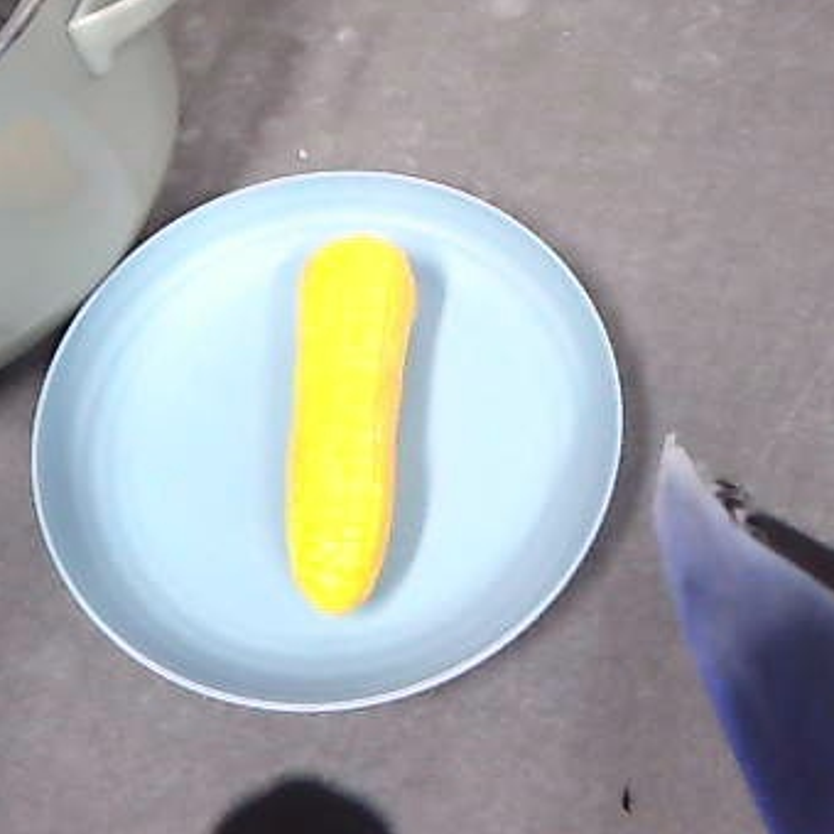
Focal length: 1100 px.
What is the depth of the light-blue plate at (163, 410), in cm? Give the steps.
True span: about 19.6 cm
Opposite edges: (35, 441), (619, 441)
Apparent span = 619 - 35 = 584 px
Distance from the camera = focal length * true span / apparent span = 1100 * 19.6 / 584 = 36.9 cm
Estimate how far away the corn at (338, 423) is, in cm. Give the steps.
True span: about 3.3 cm
Opposite edges: (293, 420), (396, 427)
Apparent span = sqrt((396 - 293)^2 + (427 - 420)^2) = 103 px
Distance from the camera = focal length * true span / apparent span = 1100 * 3.3 / 103 = 35.2 cm
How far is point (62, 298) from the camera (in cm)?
40.5
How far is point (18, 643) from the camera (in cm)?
37.0
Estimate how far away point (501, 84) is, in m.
0.47
